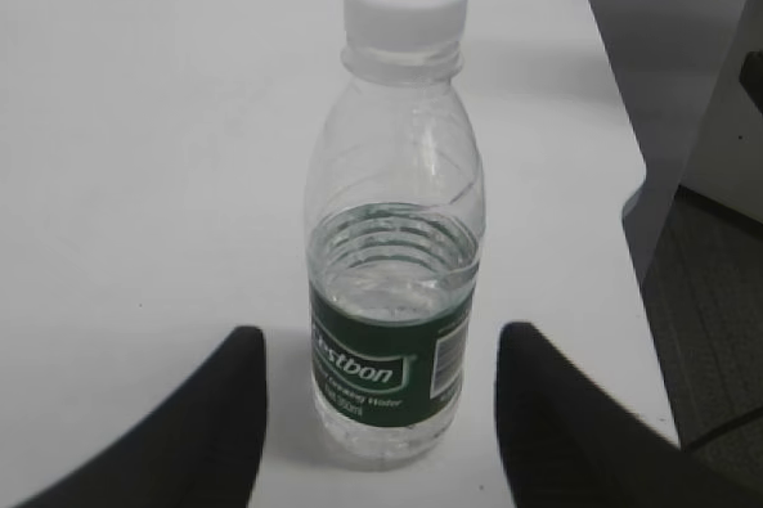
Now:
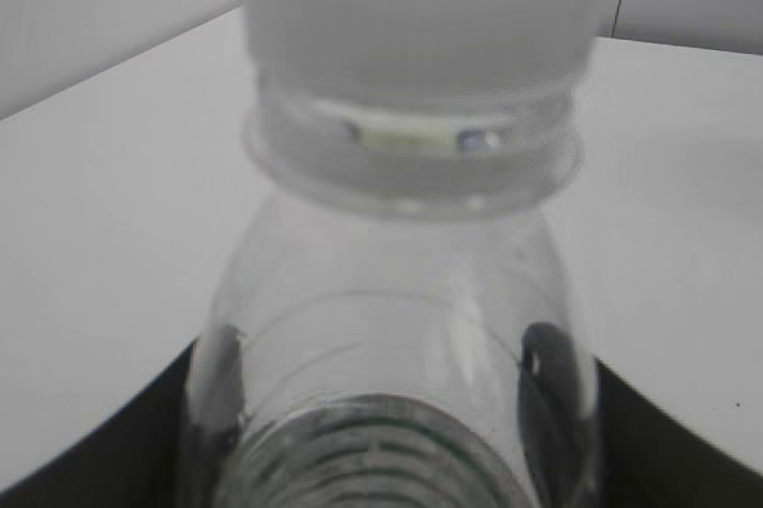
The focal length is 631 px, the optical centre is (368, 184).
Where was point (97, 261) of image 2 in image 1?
out of view
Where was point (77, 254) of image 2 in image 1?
out of view
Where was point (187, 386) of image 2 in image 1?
on the gripper
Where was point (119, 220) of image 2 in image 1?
out of view
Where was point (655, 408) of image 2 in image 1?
on the gripper
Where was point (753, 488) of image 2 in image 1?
on the gripper
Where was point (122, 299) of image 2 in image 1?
out of view
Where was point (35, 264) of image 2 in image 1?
out of view
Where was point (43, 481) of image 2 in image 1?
on the gripper
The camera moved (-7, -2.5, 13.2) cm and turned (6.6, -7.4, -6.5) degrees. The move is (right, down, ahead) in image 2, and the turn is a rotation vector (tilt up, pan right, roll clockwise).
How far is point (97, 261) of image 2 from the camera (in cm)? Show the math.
In image 1: out of view, so can't triangulate
Depth by eye: about 29.5 cm
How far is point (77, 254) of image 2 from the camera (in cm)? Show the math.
In image 1: out of view, so can't triangulate
Depth by eye: about 30.0 cm
